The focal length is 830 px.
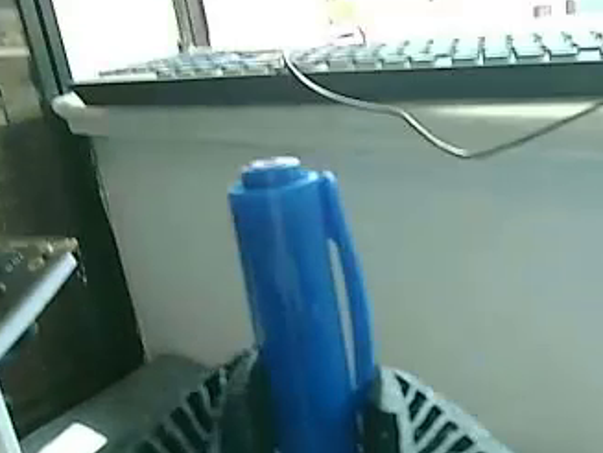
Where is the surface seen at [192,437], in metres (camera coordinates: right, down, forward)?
(-0.014, 0.027, 0.107)

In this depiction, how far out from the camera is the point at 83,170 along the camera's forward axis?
0.840 meters

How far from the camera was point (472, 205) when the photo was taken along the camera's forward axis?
1.782 ft

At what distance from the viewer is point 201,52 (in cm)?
73.6

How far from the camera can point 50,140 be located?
2.685 feet

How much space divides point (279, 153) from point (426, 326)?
17.4 cm

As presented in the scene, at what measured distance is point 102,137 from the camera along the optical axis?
2.583 feet

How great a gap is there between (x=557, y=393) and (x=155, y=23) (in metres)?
0.578

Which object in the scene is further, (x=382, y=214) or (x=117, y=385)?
(x=117, y=385)

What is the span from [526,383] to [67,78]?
51.2 cm

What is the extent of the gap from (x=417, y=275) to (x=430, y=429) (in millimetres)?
495

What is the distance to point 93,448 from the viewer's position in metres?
0.717

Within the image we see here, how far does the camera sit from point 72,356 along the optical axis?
847mm

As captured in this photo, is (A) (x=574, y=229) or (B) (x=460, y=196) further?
(B) (x=460, y=196)

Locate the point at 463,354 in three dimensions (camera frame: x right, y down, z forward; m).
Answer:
(0.118, 0.093, 0.597)

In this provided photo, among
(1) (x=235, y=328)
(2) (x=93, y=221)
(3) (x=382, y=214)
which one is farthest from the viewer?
(2) (x=93, y=221)

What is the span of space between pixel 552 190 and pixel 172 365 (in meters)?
0.458

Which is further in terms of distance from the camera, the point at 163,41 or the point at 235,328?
the point at 163,41

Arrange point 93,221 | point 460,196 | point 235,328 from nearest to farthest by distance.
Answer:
1. point 460,196
2. point 235,328
3. point 93,221

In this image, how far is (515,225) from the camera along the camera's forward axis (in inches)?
20.78

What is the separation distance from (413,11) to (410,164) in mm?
559

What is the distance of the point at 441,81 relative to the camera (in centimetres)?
48.9

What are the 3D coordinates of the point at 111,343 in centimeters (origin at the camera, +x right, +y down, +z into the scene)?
(-19.4, 12.0, 87.1)
